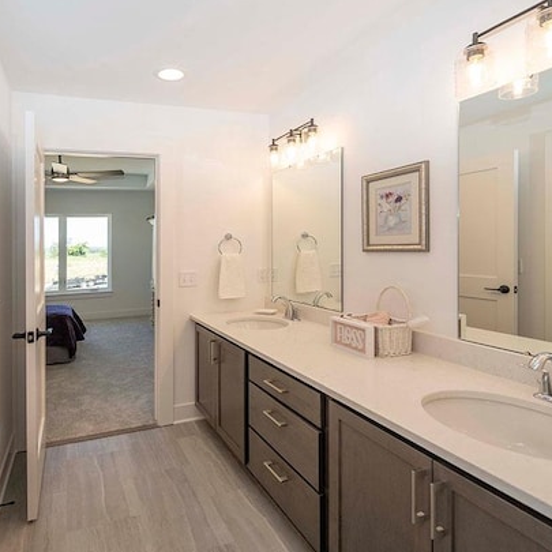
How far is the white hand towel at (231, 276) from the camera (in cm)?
332.4
